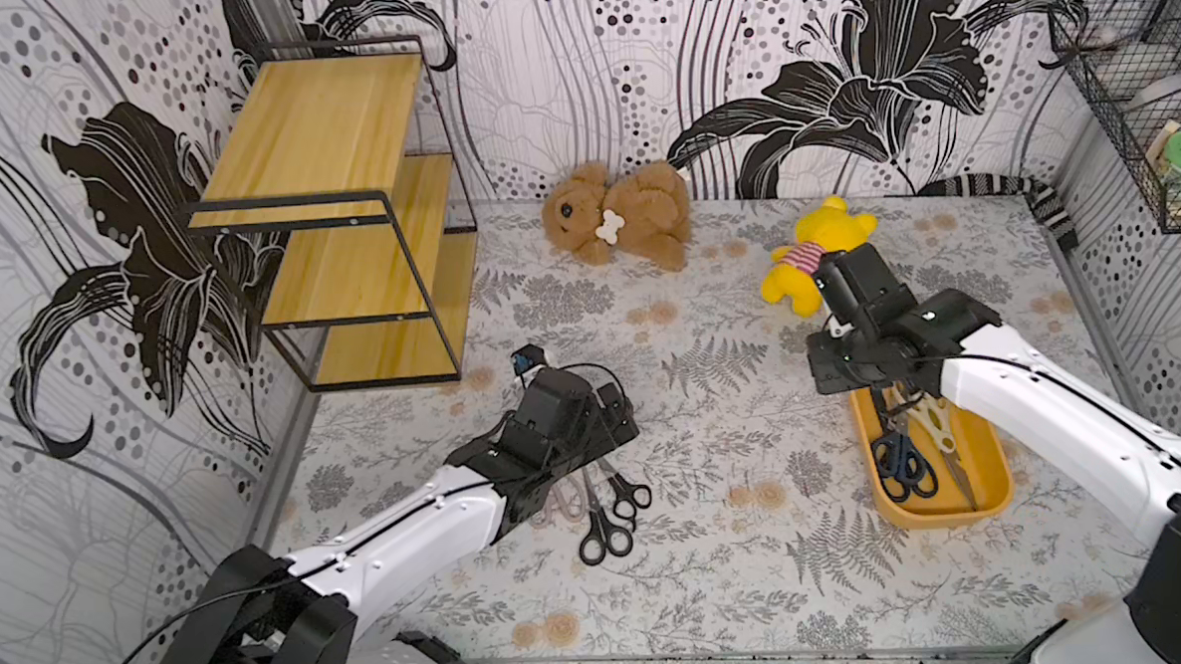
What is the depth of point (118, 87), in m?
0.721
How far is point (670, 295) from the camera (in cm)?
112.1
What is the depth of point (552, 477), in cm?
67.2
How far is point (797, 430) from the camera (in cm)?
96.8
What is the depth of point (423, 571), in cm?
53.7
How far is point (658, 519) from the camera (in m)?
0.894
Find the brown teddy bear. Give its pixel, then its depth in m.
(644, 218), 1.080 m
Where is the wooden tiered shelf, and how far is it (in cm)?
(349, 154), 80.8 cm
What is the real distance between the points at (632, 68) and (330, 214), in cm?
50.4
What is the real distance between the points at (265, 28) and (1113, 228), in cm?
126.5
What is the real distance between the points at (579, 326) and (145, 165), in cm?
55.6
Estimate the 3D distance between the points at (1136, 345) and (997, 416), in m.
0.687
